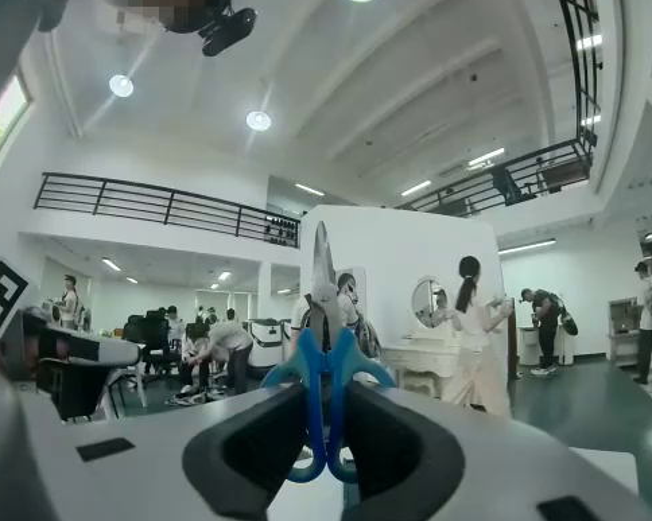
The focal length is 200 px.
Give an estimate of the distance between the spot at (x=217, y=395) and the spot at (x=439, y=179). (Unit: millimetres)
8443

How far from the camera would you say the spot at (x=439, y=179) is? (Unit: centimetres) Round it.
654

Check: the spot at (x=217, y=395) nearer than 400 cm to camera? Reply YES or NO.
YES

